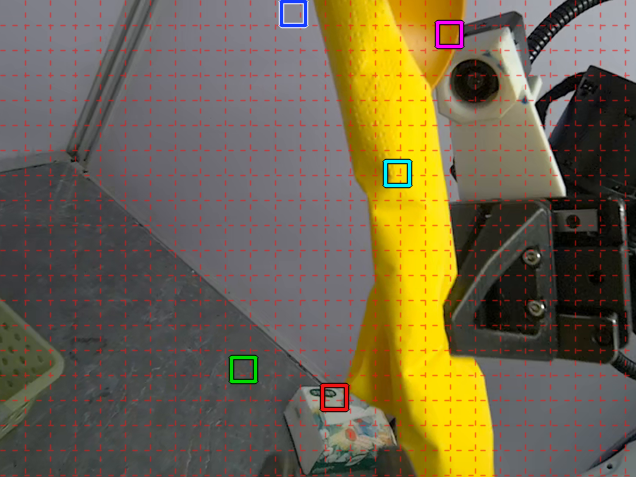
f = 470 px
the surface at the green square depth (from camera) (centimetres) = 69.8
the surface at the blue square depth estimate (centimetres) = 70.1
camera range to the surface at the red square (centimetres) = 67.2
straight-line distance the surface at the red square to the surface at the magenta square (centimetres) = 59.0
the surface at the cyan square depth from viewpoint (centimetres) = 13.3
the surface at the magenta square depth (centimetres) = 14.5
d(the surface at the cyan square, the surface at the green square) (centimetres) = 61.0
